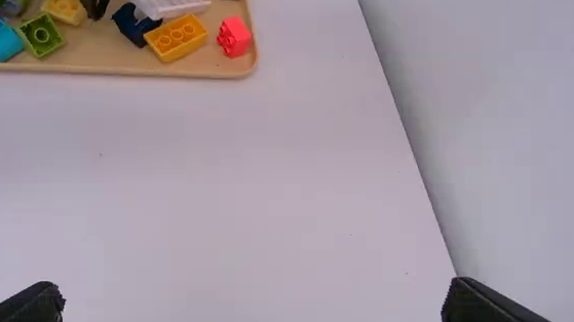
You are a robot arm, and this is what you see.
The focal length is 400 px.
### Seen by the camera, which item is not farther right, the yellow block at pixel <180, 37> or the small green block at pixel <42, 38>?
the small green block

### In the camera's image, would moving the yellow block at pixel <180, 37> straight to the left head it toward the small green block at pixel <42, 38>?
yes

